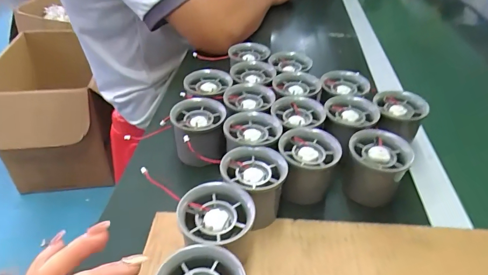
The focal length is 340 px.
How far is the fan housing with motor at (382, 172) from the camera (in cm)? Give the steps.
Edges: (376, 129), (376, 207)
True size: about 7.5 cm
Apparent size = 207 - 129 = 78 px
Distance from the camera = focal length * true size / apparent size = 340 * 7.5 / 78 = 32.7 cm
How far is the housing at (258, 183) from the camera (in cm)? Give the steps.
Edges: (254, 146), (254, 230)
True size: about 7.5 cm
Apparent size = 230 - 146 = 84 px
Distance from the camera = focal length * true size / apparent size = 340 * 7.5 / 84 = 30.4 cm
